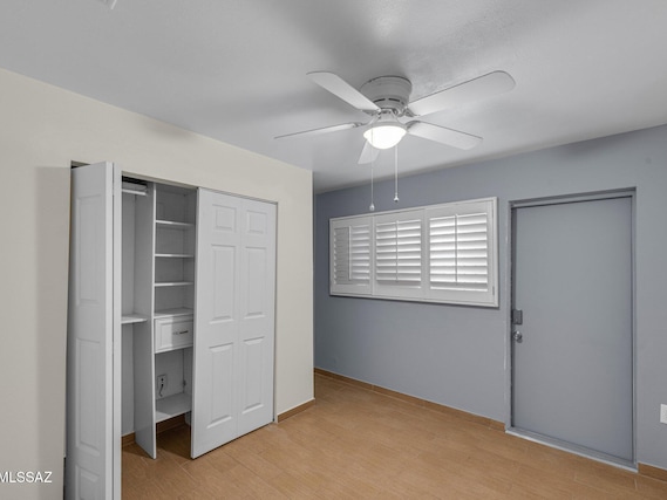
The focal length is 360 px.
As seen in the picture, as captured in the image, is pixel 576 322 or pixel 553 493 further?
pixel 576 322

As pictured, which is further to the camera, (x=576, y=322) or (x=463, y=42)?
(x=576, y=322)

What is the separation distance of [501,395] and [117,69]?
12.3 ft

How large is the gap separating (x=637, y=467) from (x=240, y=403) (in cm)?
299

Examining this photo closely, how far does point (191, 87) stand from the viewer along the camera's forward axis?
199 cm

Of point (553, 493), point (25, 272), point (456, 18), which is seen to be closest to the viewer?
point (456, 18)

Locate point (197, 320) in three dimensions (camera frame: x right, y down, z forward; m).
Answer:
(-1.05, 0.54, 2.71)

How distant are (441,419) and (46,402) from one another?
3.14 meters

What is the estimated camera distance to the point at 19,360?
1.84 meters

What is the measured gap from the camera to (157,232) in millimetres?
3113

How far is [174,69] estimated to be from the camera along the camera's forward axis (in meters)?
1.81

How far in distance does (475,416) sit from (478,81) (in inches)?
120

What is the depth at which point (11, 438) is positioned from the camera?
1.80m

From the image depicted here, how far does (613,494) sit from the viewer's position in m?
2.36

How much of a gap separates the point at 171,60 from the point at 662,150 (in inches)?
126

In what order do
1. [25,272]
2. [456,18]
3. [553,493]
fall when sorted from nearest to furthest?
[456,18] → [25,272] → [553,493]

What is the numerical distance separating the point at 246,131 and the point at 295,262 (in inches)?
54.5

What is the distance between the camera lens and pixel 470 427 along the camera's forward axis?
3.30m

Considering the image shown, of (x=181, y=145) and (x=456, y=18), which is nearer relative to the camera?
(x=456, y=18)

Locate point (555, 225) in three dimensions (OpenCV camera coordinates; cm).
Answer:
(188, -21, 308)

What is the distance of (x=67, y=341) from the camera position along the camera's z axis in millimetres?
2035

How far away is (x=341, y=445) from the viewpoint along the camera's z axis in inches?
115

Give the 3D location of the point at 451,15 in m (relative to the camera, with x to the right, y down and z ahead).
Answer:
(0.46, -0.91, 1.40)
